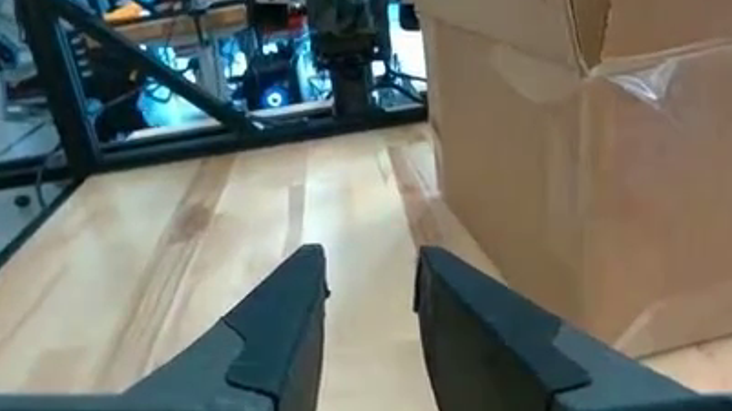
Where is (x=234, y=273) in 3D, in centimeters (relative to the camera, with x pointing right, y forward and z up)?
(-10.5, 46.9, -5.3)

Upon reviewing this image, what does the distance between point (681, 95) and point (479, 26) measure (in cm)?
11.8

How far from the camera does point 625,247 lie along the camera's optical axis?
281 millimetres

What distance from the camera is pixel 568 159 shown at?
27.4cm

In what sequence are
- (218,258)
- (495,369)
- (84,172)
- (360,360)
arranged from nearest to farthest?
1. (495,369)
2. (360,360)
3. (218,258)
4. (84,172)

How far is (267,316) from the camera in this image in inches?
2.99

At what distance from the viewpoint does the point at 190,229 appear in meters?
0.56

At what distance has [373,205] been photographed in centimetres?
54.7

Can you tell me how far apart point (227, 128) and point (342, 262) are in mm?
344

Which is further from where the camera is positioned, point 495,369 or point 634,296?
point 634,296

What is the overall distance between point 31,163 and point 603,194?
26.11 inches

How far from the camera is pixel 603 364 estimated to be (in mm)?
67

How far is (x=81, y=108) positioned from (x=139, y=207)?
173mm

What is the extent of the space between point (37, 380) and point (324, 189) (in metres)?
0.31

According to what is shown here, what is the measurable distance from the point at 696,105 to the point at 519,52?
0.08 metres

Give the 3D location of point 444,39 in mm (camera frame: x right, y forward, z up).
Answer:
(53, 403, 114)

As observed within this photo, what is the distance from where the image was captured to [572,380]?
63mm

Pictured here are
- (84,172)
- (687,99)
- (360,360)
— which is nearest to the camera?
(687,99)

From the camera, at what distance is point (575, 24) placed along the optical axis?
23.4 centimetres

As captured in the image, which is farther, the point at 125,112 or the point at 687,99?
the point at 125,112

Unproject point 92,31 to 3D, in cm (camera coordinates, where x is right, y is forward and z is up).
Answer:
(-31.7, 65.8, 20.1)

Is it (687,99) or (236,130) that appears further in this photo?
(236,130)

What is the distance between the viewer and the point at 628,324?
303 mm
